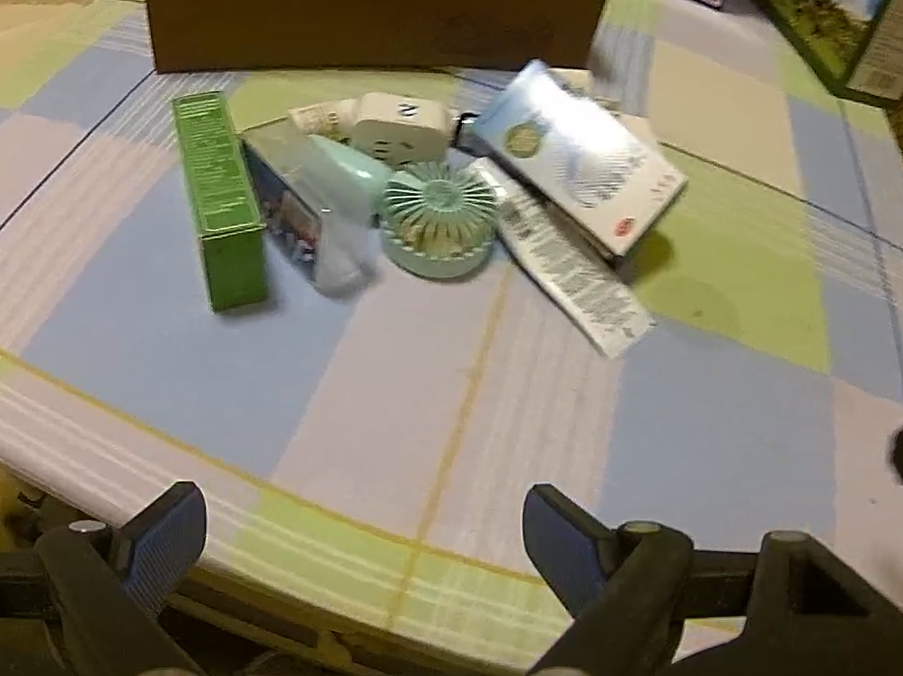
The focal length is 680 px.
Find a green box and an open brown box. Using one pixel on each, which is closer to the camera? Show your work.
Green box: pixel (220, 198), depth ≈ 30.7 cm
Open brown box: pixel (374, 2), depth ≈ 43.1 cm
Compare the depths: 30.7 < 43.1
Closer to the camera: green box
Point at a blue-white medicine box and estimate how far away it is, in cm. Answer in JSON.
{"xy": [579, 163], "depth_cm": 36.2}
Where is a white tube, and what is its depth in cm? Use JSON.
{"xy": [571, 264], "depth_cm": 37.9}
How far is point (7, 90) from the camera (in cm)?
44.0
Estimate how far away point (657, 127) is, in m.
0.476
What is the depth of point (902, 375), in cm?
36.0
